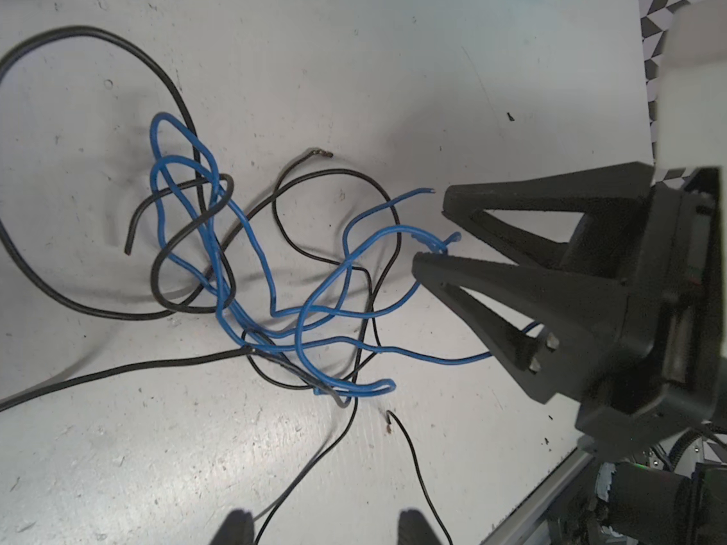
- the spot at x=679, y=488 camera range: 375 millimeters
- distance camera to the spot at x=333, y=201: 251 millimeters
- the spot at x=115, y=136 observed depth: 168 millimeters
- depth reading for the spot at x=342, y=526: 236 millimeters
- the spot at x=572, y=23 depth (from camera): 486 millimeters
- d(the spot at x=282, y=109, the spot at x=115, y=136): 90 millimeters
- the spot at x=703, y=24 distance from viewpoint: 108 millimeters
